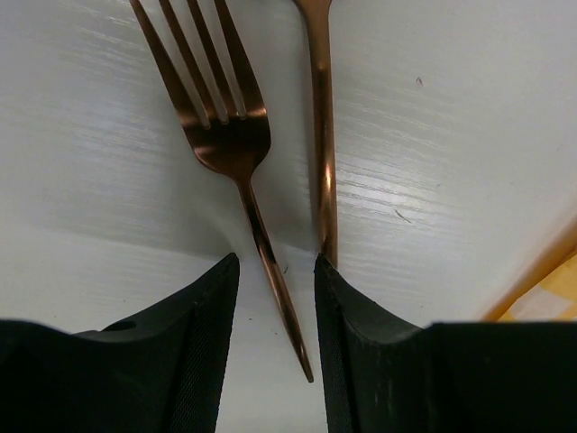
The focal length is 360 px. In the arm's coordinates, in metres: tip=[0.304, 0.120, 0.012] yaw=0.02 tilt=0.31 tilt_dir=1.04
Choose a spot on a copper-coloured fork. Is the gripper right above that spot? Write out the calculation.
Copper-coloured fork: pixel (230, 135)
Spot straight below the gripper: (274, 258)
Offset right in the image ≈ -0.013 m
Offset up in the image ≈ 0.056 m
Image right, in the arm's axes = (cos(yaw), sin(yaw)) = (cos(0.02), sin(0.02)) = (1.000, 0.020)
Image up, in the arm's axes = (-sin(yaw), cos(yaw)) = (-0.020, 1.000)
Move = offset right × image right + offset up × image up = -0.013 × (1.000, 0.020) + 0.056 × (-0.020, 1.000) = (-0.014, 0.056) m
Goal = tip + move = (0.304, 0.120) + (-0.014, 0.056) = (0.290, 0.176) m
Distance to move = √((-0.014)² + 0.056²) = 0.058 m
Lined up (within 0.02 m)? 0.058 ≥ 0.02, so no
